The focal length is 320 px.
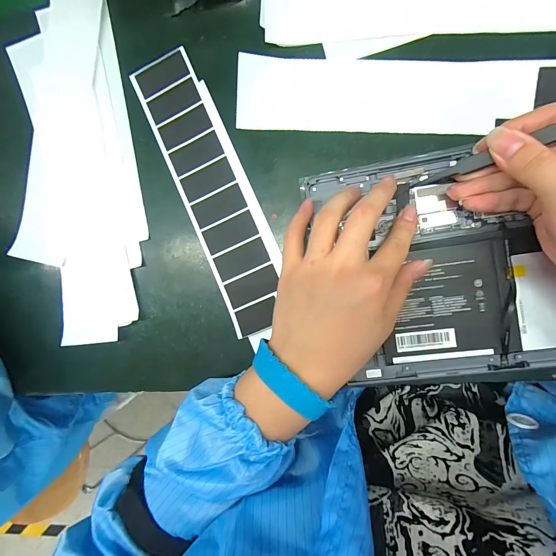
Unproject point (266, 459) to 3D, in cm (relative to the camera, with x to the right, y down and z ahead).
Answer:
(-0.8, 12.1, 21.1)

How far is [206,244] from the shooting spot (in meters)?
0.295

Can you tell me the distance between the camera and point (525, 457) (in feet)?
0.685

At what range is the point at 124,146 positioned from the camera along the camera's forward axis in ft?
1.008

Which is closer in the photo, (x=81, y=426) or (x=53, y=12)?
(x=53, y=12)

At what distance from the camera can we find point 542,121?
190 mm

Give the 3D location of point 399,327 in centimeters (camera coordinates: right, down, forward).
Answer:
(9.4, 3.9, 24.6)

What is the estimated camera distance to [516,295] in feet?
0.769

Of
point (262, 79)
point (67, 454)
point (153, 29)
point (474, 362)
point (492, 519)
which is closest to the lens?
point (492, 519)

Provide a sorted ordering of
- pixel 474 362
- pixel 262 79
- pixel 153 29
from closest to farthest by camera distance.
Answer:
pixel 474 362 → pixel 262 79 → pixel 153 29

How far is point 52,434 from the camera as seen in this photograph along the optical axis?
52.4 cm

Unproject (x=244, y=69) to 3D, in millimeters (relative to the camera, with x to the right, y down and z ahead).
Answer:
(-29, -177, 269)

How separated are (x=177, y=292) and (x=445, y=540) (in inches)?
10.26

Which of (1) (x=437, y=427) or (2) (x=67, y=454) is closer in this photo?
(1) (x=437, y=427)

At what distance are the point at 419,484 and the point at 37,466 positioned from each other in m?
0.571

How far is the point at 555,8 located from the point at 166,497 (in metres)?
0.477

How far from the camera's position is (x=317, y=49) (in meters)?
0.276

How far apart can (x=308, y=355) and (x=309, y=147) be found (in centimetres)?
18.1

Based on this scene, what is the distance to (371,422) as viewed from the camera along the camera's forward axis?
295 mm

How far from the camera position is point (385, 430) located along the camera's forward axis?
292 mm

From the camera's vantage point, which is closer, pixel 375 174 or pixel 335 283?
pixel 335 283

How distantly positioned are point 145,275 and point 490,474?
0.324 meters

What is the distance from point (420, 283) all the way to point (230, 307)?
16.1cm
